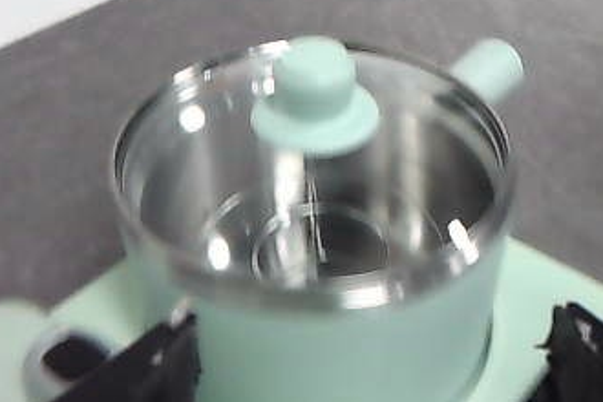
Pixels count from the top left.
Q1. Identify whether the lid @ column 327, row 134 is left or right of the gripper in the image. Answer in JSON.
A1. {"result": "left"}

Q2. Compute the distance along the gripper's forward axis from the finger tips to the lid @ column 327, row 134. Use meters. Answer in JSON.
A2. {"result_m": 0.184}

